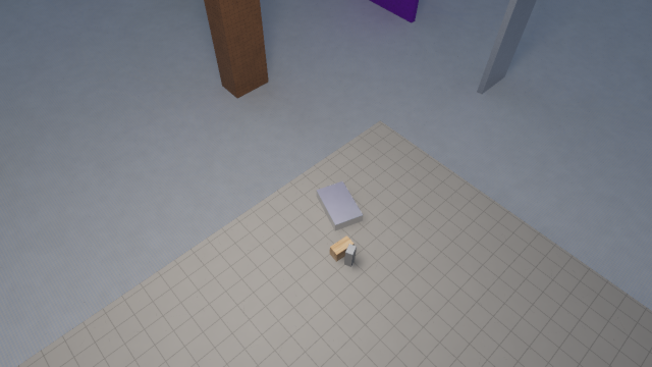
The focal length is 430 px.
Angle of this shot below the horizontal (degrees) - 51°
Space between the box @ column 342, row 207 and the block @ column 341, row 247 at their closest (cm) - 4 cm
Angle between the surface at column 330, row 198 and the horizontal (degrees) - 0°
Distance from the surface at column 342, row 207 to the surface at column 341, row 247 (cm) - 12 cm
